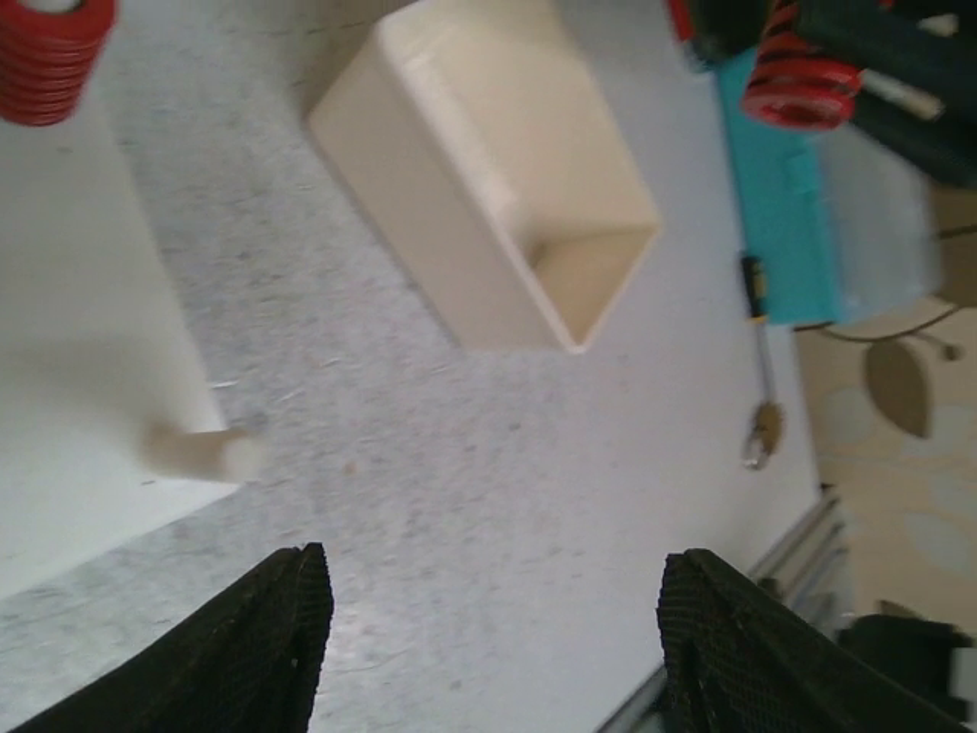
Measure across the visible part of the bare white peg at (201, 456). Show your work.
Real size ≈ 1.2 cm
Edges: (200, 477), (204, 432)
Size in pixels = √((204 − 200)² + (477 − 432)²) = 45 px
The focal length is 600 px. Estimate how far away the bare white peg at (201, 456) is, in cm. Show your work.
Distance = focal length × real size ÷ size in pixels = 600 × 1.2 ÷ 45 = 16.0 cm
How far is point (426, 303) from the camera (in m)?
0.29
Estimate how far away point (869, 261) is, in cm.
53.5
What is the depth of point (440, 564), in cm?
28.0
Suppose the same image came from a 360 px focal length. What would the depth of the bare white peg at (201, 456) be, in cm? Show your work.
Distance = focal length × real size ÷ size in pixels = 360 × 1.2 ÷ 45 = 9.6 cm
